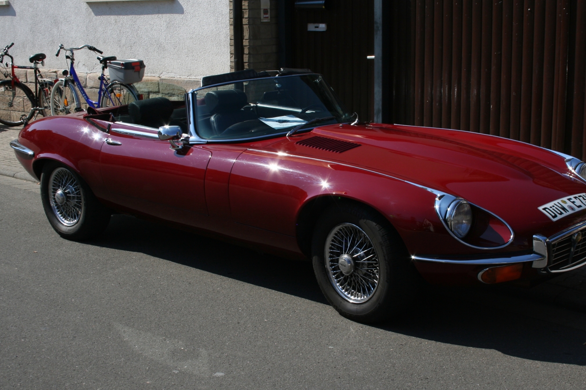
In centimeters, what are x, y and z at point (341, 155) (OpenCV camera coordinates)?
(30, -24, 432)

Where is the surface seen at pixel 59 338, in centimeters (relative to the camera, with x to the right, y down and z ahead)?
(-132, 81, 402)

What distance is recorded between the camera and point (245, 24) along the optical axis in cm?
911

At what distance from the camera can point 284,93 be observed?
17.0 feet

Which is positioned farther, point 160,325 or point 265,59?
point 265,59

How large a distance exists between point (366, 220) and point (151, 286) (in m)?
1.72

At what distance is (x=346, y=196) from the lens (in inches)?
157

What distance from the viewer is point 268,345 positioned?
12.7 feet

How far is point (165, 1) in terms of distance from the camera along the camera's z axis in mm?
10106

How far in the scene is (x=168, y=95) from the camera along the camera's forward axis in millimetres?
10188

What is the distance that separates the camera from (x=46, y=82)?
11.2 m

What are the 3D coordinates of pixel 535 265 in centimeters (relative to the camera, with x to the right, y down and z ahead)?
(126, 37, 362)

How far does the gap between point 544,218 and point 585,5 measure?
12.7ft

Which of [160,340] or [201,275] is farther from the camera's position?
[201,275]

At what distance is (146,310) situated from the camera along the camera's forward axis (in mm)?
4411

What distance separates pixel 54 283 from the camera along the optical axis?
4.91 meters

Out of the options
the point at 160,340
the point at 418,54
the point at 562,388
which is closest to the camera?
the point at 562,388

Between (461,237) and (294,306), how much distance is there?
4.17ft

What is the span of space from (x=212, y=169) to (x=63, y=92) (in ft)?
22.4

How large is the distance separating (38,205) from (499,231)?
5.02m

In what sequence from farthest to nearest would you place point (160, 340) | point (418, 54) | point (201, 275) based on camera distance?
point (418, 54) → point (201, 275) → point (160, 340)

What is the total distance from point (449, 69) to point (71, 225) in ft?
14.3

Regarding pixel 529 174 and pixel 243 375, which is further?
pixel 529 174
